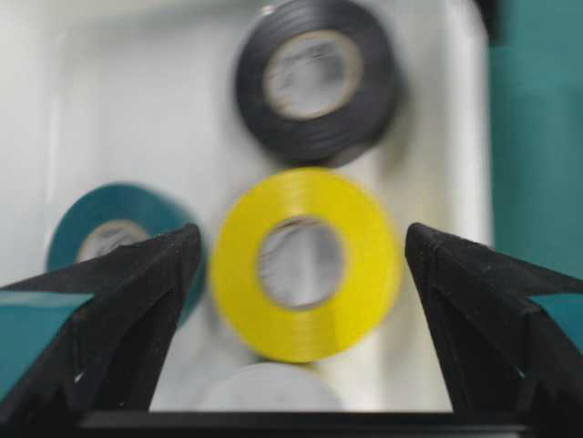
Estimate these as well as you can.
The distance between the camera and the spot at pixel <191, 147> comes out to 26.1 centimetres.
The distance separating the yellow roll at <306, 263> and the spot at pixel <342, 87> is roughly 7.3 centimetres.
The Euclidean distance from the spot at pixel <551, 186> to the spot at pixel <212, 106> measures 14.5 centimetres.
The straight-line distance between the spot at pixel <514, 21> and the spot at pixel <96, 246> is 19.7 centimetres.
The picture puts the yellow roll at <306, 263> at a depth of 23.7 centimetres.
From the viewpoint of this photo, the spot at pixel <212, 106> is 26.1 centimetres away.
